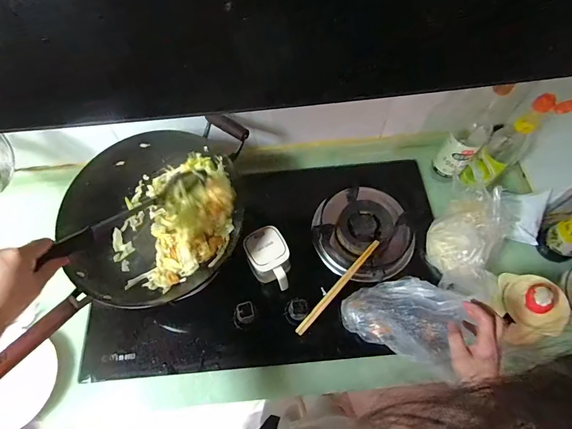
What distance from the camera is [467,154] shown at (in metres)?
0.727

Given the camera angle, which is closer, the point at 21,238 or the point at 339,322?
the point at 339,322

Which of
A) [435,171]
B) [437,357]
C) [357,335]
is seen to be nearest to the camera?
[437,357]

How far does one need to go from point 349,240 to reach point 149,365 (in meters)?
0.476

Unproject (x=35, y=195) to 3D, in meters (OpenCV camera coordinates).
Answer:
(-0.642, -0.048, 0.873)

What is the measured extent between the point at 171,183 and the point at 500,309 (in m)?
0.626

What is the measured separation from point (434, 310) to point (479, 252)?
0.147 m

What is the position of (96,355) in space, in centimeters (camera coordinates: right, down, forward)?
(-37.2, 27.7, 66.9)

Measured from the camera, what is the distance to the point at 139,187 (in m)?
0.728

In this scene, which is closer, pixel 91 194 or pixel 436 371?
pixel 436 371

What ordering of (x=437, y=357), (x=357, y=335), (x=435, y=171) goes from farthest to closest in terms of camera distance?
(x=435, y=171)
(x=357, y=335)
(x=437, y=357)

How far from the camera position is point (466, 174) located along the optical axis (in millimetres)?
738

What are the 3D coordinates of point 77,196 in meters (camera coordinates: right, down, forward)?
(-0.399, -0.035, 0.653)

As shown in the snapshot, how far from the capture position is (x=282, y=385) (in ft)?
2.249

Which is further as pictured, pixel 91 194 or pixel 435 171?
pixel 435 171

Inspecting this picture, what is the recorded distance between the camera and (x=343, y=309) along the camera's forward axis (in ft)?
2.210

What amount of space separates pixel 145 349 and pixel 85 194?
0.329 metres

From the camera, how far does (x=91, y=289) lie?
1.931ft

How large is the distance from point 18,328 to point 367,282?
72.8cm

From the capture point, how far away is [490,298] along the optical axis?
0.627m

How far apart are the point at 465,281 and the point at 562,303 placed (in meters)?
0.160

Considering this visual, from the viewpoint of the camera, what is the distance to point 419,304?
0.639 metres

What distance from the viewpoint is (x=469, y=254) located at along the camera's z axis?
668 mm
